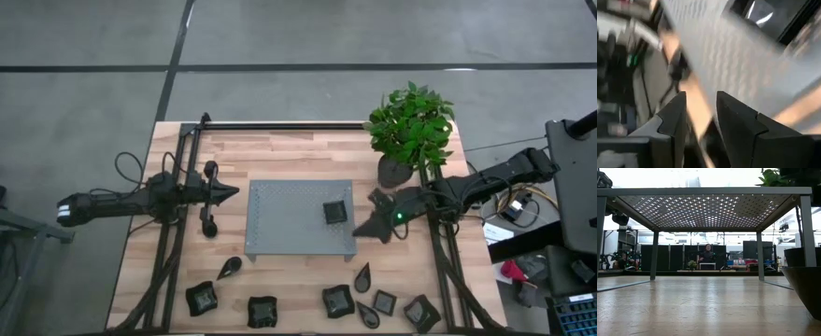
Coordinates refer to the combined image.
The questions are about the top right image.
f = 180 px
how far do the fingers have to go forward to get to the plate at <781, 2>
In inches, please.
Roughly 1.5 inches ahead of the tips.
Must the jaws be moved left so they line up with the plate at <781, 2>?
no
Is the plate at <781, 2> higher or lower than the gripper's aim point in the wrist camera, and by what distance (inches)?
About 2.3 inches up.
